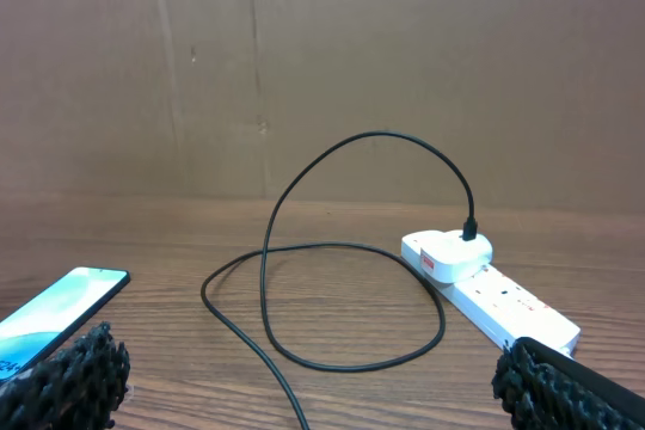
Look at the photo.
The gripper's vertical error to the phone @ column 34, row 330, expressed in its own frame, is 17.9cm down.
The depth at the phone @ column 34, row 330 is 36.1cm.
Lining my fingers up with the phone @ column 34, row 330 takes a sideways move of 27.2cm to the left.
